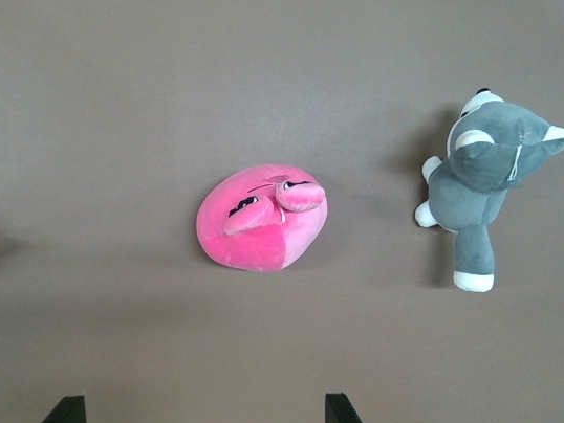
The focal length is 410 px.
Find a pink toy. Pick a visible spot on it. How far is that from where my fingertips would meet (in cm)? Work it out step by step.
Where the fingertips would meet: pixel (206, 400), depth ≈ 16.4 cm
Pink toy: pixel (262, 217), depth ≈ 49.2 cm
Forward = object depth − fingertip depth = 49.2 − 16.4 = 32.8 cm
Right of the fingertips ≈ 4.6 cm
Down from the fingertips ≈ -10.3 cm
Distance = √(forward² + right² + down²) = √(32.8² + 4.6² + (-10.3)²) = 34.7 cm
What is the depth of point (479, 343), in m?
0.70
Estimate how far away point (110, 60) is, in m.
0.61
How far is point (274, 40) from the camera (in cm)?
60.6
